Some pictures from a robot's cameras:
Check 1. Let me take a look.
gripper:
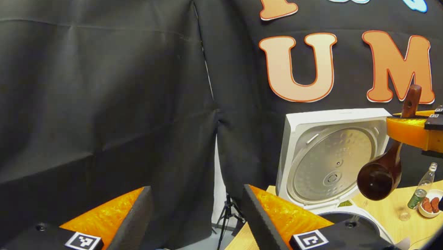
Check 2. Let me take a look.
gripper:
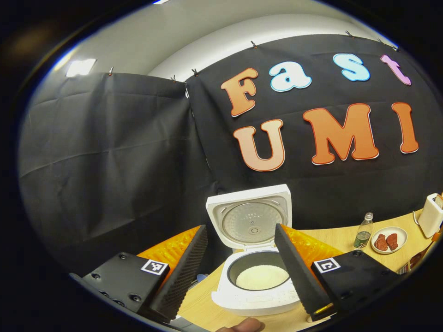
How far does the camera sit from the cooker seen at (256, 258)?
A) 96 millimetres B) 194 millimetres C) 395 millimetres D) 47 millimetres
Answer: C) 395 millimetres
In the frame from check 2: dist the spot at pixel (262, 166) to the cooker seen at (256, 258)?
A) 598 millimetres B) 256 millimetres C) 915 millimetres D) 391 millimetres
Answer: A) 598 millimetres
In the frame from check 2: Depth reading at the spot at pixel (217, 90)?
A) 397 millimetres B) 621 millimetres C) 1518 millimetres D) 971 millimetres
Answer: D) 971 millimetres
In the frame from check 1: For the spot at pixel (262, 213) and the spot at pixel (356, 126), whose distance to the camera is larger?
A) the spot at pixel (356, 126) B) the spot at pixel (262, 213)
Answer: A) the spot at pixel (356, 126)
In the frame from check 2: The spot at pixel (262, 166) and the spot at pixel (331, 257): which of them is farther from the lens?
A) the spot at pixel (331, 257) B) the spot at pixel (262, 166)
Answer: B) the spot at pixel (262, 166)
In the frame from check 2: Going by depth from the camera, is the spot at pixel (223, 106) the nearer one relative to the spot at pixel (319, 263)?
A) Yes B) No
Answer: B) No
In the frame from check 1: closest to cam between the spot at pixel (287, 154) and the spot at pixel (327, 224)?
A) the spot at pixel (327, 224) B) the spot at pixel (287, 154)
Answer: A) the spot at pixel (327, 224)
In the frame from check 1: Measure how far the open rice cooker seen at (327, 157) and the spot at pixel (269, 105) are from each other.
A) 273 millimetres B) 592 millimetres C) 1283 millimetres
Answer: B) 592 millimetres
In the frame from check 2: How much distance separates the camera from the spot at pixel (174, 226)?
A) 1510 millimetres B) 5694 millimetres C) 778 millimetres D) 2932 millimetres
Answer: C) 778 millimetres
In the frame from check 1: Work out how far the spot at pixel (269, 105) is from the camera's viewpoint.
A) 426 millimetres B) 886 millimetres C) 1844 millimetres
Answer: B) 886 millimetres
